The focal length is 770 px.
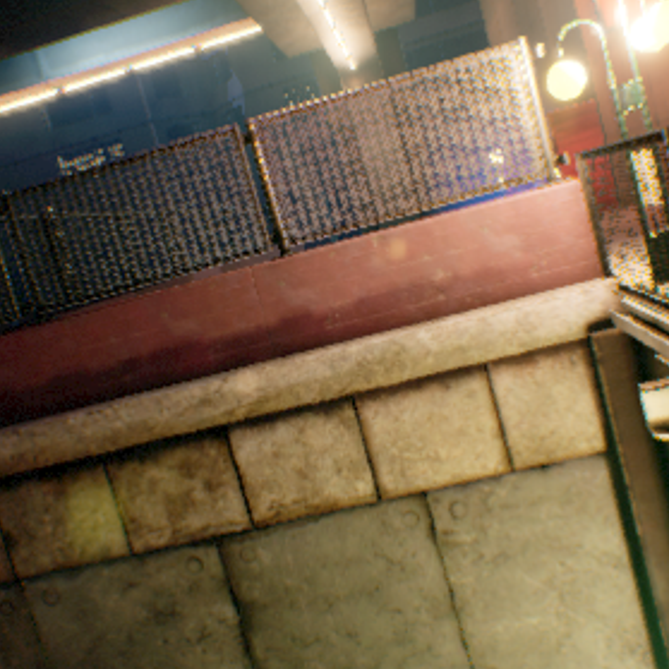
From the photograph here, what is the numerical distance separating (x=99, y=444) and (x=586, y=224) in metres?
4.74

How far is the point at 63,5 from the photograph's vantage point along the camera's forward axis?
18.0 meters

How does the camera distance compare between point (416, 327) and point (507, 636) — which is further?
point (507, 636)

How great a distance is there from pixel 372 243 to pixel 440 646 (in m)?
3.77

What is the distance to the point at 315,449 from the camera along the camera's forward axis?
697 cm

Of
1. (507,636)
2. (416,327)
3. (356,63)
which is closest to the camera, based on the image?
(416,327)

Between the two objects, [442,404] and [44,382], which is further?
[44,382]

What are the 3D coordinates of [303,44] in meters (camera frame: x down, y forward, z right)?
(-9.28, 24.09, -1.00)

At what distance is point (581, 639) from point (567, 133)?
388 inches

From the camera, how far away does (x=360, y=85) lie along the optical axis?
88.7ft

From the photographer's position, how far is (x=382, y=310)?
6888mm

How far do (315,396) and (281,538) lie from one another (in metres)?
1.46

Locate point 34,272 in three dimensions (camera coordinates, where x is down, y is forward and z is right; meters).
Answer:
(-0.60, 7.23, -2.84)

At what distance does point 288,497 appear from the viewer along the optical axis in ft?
23.2

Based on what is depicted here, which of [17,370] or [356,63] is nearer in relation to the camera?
[17,370]

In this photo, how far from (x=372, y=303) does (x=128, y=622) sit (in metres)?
3.89

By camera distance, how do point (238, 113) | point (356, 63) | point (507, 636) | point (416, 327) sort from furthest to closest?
point (238, 113)
point (356, 63)
point (507, 636)
point (416, 327)

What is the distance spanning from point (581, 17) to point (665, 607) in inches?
425

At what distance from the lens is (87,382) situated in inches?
287

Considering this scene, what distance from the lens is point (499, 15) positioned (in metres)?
21.5

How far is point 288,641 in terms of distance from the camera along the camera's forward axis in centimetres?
736

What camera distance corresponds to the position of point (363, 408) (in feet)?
22.5

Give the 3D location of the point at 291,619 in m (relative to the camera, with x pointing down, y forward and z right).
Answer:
(2.67, 7.32, -0.41)
